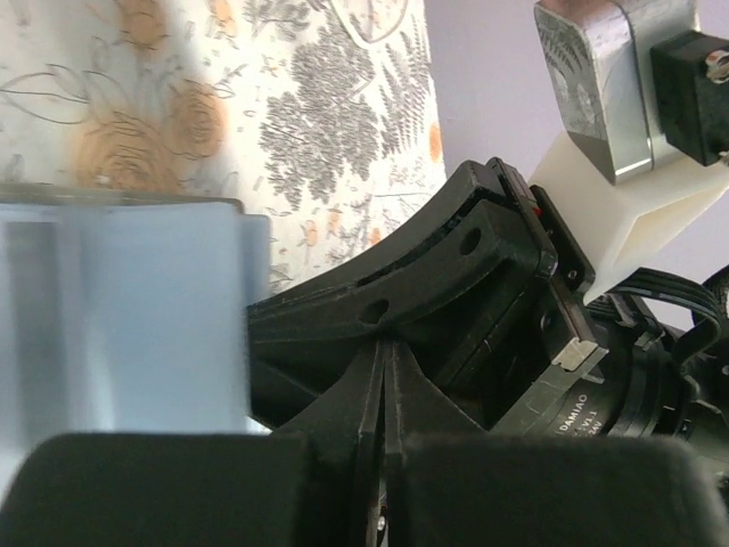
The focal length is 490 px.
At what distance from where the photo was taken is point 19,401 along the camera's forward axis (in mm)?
143

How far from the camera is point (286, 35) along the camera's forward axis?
254 millimetres

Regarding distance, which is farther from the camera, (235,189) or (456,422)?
(235,189)

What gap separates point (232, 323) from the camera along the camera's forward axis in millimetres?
144

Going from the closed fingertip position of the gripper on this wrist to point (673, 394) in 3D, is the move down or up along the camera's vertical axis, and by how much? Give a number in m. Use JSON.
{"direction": "down", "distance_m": 0.018}

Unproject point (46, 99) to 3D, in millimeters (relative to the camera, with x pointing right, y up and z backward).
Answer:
(-92, 50, -147)

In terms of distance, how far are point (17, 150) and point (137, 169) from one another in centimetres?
3.9

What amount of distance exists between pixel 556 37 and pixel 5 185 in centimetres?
14.7

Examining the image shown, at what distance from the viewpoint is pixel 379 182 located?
372 millimetres

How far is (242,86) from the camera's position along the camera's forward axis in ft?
0.739

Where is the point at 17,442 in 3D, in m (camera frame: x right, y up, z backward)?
(-0.098, -0.048, -0.142)

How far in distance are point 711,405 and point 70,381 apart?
0.197 m

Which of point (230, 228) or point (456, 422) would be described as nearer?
point (456, 422)

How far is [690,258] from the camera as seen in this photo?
0.535 metres

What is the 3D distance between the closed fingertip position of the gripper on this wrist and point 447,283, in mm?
34

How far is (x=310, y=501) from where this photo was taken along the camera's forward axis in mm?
36

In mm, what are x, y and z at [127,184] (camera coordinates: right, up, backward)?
(-81, 31, -172)

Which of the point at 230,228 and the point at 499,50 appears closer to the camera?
the point at 230,228

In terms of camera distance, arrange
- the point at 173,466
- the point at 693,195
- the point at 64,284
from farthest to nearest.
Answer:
1. the point at 64,284
2. the point at 693,195
3. the point at 173,466

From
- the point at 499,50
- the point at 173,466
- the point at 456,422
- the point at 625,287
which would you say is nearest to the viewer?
the point at 173,466

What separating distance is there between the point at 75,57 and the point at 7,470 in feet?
0.400

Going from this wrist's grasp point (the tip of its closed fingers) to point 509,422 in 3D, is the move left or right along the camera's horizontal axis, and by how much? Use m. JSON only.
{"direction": "right", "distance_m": 0.033}

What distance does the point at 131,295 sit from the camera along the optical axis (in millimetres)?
145

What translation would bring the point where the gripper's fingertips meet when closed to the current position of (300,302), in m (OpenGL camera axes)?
(-0.027, 0.011, -0.005)

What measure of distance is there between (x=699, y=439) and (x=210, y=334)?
6.15 inches

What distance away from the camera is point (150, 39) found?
7.06 inches

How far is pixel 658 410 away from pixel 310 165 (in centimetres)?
20.9
